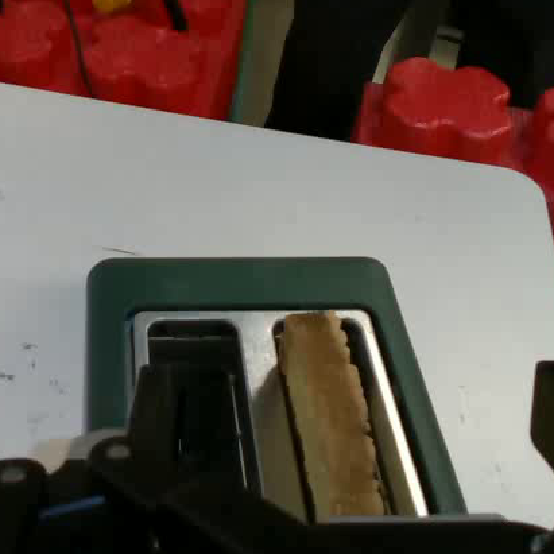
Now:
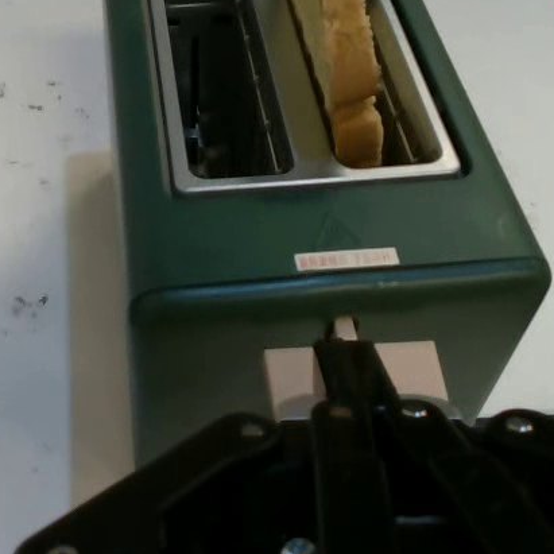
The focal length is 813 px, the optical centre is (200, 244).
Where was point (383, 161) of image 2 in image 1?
out of view
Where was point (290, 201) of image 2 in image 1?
out of view
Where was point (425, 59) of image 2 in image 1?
[436, 509]
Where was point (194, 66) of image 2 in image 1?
[179, 413]
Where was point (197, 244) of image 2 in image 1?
out of view
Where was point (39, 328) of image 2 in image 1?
out of view
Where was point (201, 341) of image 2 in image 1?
out of view
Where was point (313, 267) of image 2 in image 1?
out of view
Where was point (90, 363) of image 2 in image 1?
out of view
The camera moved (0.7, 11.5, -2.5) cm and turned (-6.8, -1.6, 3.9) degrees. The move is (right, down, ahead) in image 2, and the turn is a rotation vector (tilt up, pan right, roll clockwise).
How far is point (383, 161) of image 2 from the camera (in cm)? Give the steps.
Same point in image 1: out of view, so can't triangulate
Depth: about 31.4 cm
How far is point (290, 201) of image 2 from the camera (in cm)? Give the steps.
Same point in image 1: out of view, so can't triangulate
Depth: about 25.4 cm
